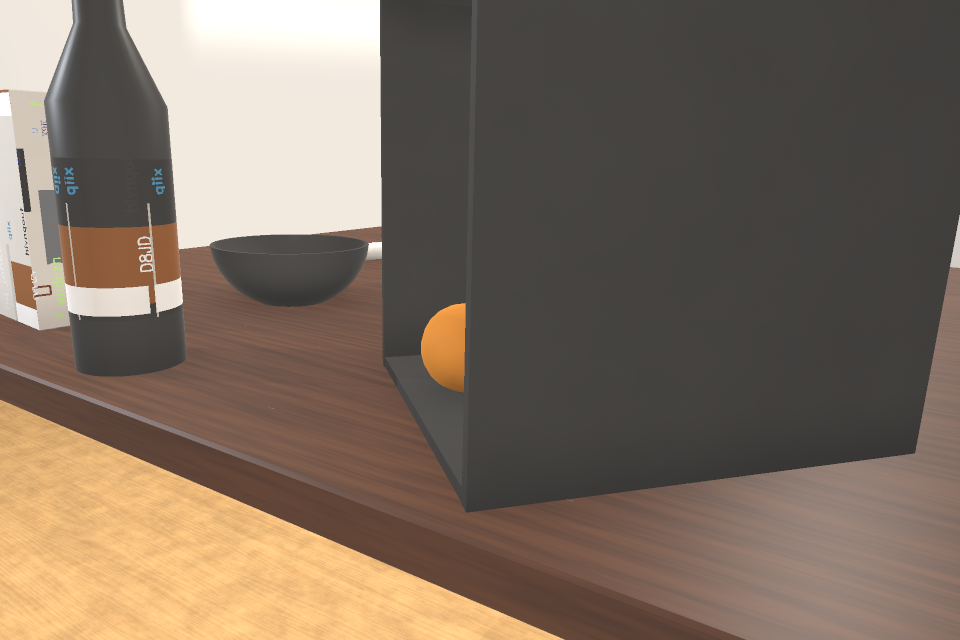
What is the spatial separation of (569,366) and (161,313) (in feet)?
1.07

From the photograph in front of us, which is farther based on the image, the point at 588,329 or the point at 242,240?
the point at 242,240

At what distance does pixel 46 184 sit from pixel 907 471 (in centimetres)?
66.3

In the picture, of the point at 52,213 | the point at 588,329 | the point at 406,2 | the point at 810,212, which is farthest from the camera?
the point at 52,213

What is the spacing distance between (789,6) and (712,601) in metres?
0.25

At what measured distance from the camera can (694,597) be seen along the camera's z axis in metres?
0.26

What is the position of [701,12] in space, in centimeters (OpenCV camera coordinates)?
(9.4, -13.0, 29.3)

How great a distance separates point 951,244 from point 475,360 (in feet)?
0.87

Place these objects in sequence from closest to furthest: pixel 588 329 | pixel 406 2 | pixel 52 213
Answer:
pixel 588 329 → pixel 406 2 → pixel 52 213

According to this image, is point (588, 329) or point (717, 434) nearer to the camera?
point (588, 329)

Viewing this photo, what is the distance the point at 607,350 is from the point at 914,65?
0.20 m

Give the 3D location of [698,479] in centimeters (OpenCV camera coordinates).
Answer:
(11.1, 8.1, 35.2)

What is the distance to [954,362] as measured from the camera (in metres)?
0.58

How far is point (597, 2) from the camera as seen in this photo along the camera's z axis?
0.28 meters

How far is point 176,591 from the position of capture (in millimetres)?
1453

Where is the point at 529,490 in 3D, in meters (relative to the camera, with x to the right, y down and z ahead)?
(0.023, 0.080, 0.324)

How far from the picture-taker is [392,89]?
1.576 ft

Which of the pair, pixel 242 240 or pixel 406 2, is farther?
pixel 242 240

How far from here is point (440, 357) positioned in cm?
42.8

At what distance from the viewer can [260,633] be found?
52.53 inches

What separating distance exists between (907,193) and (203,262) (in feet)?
2.85

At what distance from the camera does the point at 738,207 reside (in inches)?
12.65

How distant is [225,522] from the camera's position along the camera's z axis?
1.72 m
